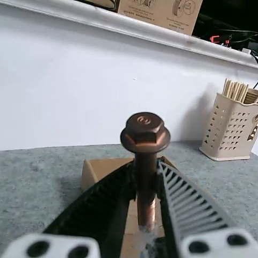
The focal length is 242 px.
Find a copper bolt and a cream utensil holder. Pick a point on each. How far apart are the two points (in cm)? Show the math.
Copper bolt: pixel (145, 134), depth ≈ 9.6 cm
Cream utensil holder: pixel (235, 127), depth ≈ 62.3 cm
Difference across the image ≈ 21.2 cm
Depth difference = 62.3 − 9.6 = 52.7 cm
Distance = √(difference across the image² + depth difference²) = √(21.2² + 52.7²) = 56.8 cm
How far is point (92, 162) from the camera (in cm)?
39.4
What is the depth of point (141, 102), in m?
0.589
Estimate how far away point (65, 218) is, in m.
0.088
